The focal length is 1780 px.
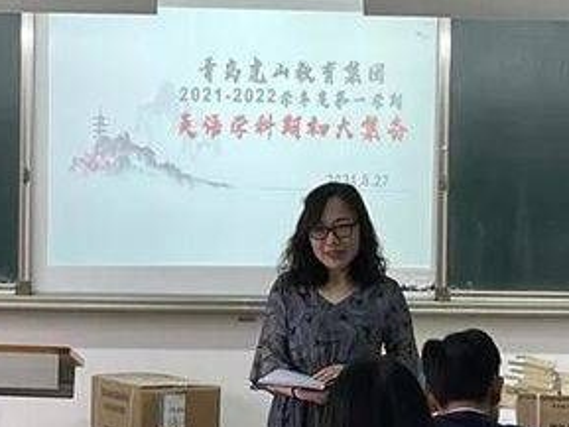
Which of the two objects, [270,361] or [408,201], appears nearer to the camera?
[270,361]

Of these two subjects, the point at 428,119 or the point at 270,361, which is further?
the point at 428,119

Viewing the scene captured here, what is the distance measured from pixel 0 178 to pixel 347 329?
1963 mm

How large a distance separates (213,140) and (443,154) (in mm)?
841

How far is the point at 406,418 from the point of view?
304 centimetres

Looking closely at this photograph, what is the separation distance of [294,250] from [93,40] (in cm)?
178

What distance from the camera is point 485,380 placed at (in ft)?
13.1

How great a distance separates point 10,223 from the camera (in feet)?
21.5

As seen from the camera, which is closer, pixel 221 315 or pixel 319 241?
pixel 319 241

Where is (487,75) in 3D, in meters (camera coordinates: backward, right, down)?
(-6.53, 0.74, -0.50)

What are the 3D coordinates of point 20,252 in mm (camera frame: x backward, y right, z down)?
(-6539, -953, 144)

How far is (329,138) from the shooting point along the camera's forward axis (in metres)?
6.53

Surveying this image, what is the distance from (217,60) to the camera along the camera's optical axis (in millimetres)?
6541

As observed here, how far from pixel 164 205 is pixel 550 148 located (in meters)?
1.43

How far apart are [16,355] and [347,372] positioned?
10.5 feet

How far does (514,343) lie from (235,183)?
1185 millimetres

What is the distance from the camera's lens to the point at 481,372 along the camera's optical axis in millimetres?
3986

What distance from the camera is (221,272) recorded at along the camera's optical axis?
21.5ft

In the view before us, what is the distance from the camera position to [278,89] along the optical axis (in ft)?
21.4

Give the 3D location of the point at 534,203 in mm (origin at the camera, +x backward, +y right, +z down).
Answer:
(-6535, 919, -37)

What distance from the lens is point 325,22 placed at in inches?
257
